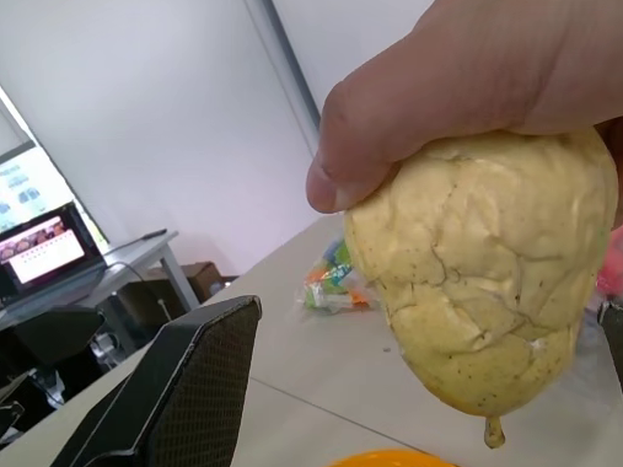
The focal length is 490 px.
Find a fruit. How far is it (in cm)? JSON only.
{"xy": [490, 279], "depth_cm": 9.4}
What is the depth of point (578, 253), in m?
0.094
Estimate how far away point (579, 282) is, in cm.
9.8
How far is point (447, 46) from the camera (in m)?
0.087
